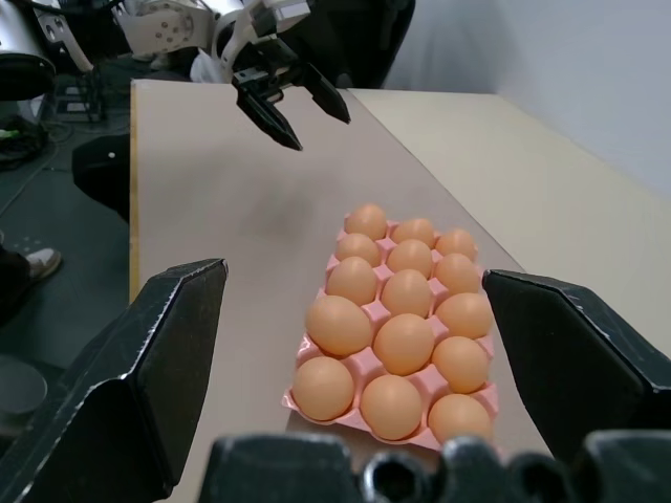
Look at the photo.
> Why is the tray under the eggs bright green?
The tray under the eggs is pink, not bright green.
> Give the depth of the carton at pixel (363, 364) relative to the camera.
about 27.5 cm
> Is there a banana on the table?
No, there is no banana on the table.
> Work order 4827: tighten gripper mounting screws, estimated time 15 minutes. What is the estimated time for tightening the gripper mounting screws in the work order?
The estimated time is 15 minutes.
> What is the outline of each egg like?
Rounded oval
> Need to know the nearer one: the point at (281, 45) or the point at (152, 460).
the point at (152, 460)
